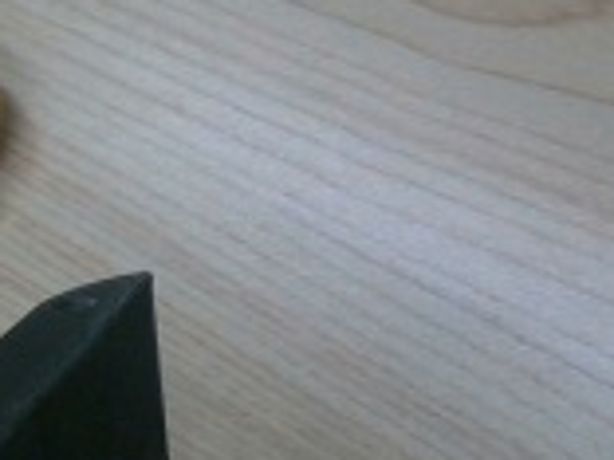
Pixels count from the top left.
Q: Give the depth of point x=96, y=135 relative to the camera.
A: It's 144 millimetres away.
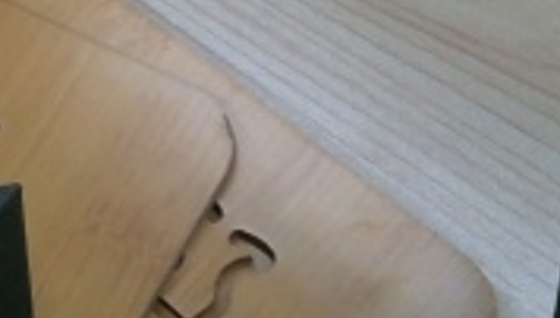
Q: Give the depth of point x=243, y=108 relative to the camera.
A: It's 137 millimetres away.
